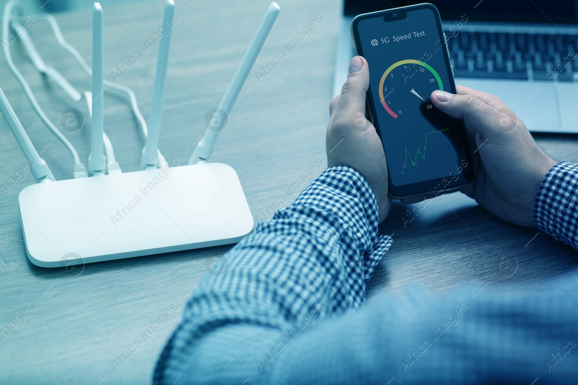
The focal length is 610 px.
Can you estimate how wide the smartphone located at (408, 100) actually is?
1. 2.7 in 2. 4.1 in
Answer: 1
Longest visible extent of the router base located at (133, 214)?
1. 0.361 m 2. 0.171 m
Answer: 2
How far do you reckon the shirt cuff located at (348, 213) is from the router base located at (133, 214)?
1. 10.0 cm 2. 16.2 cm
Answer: 2
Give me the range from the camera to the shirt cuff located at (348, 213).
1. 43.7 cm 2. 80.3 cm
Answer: 1
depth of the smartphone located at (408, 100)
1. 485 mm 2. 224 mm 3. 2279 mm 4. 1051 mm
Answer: 1
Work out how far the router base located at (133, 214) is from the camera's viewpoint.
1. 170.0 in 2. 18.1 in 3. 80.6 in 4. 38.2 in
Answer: 2
